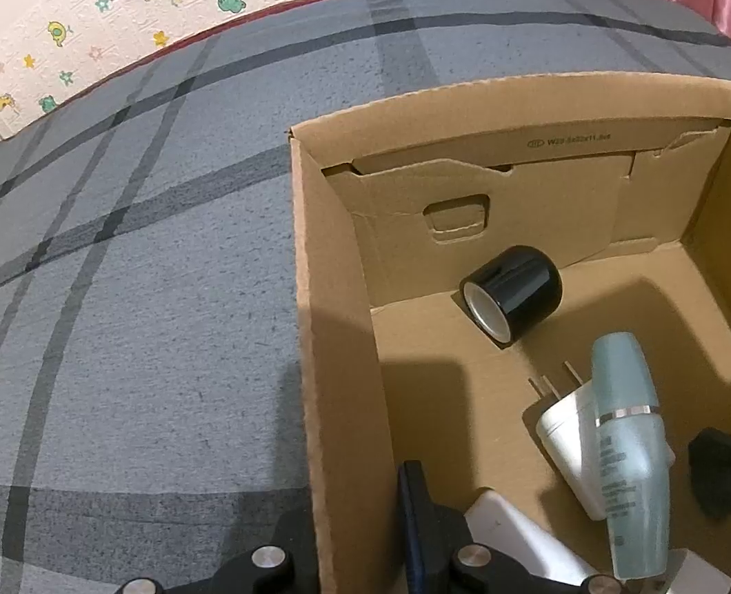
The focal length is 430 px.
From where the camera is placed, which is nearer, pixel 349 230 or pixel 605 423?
pixel 605 423

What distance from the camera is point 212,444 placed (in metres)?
0.201

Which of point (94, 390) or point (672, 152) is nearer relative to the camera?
point (672, 152)

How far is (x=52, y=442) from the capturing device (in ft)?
0.725

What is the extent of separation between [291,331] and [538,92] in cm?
17.5

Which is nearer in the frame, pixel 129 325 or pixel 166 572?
pixel 166 572

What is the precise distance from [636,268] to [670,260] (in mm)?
27

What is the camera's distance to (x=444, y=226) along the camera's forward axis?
0.193 meters

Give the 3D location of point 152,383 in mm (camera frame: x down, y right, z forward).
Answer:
(49, -131, 234)

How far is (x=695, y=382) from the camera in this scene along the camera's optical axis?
0.162 metres

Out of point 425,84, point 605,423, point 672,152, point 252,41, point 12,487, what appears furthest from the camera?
point 252,41

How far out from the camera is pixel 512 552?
0.432 ft

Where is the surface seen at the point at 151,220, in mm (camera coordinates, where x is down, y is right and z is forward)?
(-75, -191, 346)

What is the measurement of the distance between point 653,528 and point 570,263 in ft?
0.491

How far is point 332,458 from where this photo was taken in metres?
0.083

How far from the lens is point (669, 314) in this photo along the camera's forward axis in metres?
0.186

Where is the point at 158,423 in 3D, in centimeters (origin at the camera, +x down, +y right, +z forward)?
(6.9, -12.0, 21.5)

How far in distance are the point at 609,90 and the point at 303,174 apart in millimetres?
124

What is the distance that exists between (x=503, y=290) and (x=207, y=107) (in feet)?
1.477

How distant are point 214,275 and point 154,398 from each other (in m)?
0.093

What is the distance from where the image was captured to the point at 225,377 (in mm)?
226

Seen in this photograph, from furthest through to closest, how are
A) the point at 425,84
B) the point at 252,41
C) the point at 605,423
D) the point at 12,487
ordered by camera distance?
the point at 252,41, the point at 425,84, the point at 12,487, the point at 605,423

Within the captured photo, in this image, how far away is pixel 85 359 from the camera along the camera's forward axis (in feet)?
0.854
